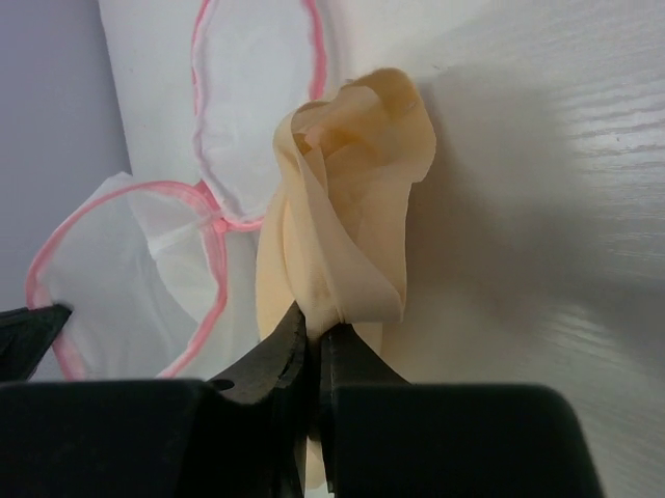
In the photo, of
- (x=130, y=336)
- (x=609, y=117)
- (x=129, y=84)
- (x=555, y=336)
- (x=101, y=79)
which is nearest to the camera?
(x=609, y=117)

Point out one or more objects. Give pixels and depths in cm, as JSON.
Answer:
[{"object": "bra", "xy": [348, 260], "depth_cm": 11.5}]

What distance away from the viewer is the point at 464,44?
0.138 m

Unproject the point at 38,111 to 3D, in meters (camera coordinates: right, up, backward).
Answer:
(-0.447, 0.213, -0.613)

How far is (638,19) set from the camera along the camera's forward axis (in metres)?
0.099

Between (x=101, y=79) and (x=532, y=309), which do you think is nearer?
(x=532, y=309)

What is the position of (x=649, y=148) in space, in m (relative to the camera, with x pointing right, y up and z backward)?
(0.080, 0.026, -0.103)

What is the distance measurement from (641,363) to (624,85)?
0.251ft

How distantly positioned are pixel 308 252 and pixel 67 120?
2.273 ft

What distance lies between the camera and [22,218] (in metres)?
0.625

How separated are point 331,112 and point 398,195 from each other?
0.116 ft

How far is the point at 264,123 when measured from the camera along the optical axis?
269 millimetres

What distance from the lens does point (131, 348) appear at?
317 mm

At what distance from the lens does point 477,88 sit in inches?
5.44

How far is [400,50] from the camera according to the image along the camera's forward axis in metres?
0.162

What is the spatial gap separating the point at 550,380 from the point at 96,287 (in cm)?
30.2

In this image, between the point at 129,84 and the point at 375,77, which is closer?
the point at 375,77

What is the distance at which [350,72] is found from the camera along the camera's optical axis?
0.619 ft
